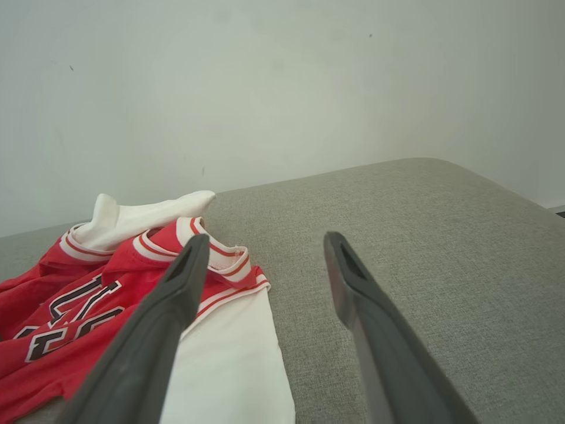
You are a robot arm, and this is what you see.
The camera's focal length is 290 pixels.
- Guess how far point <537, 54> is from the lens. (in cm) Don't use digits.
- Fifty-six centimetres
- camera to point <386, 220> distance pls
(in cm) Don't use digits.
- Thirty-two centimetres
- checking depth order, point <528, 393> or point <264, 92> nearer the camera?
- Point <528, 393>
- Based on this photo, what's the distance between point <452, 305> and point <537, 54>? (in cm) Don't use digits.
- Sixty-four centimetres
- Check whether the distance from the camera to point <461, 93> is below 20 centimetres.
- No
- Which sits closer to the camera, point <478, 50> or point <452, 305>, in this frame?
- Point <452, 305>
- From point <461, 93>, how far is point <528, 393>? (in cm) Don't use digits.
- Fifty-nine centimetres
